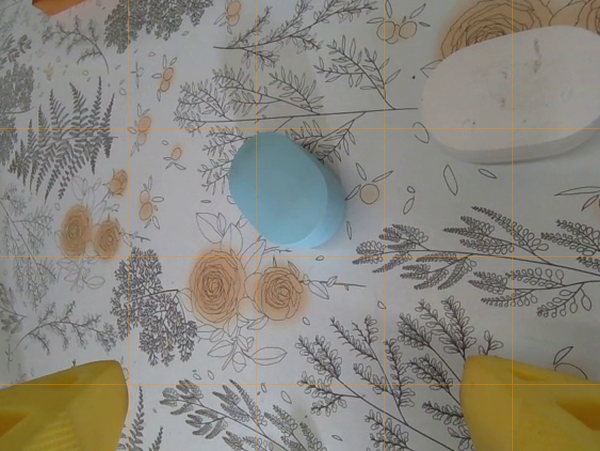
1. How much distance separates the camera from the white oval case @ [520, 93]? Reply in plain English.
Around 13.6 cm.
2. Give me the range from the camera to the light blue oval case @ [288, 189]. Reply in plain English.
Close to 17.9 cm.
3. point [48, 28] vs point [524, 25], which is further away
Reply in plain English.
Point [48, 28] is further away.
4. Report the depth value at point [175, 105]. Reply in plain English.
Approximately 26.5 cm.
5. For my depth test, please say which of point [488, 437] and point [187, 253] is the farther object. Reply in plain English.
Probably point [187, 253].
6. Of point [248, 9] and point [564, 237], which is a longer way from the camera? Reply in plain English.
Point [248, 9] is deeper.
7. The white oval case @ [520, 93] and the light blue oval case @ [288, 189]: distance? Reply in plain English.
Straight line: 9.2 cm.
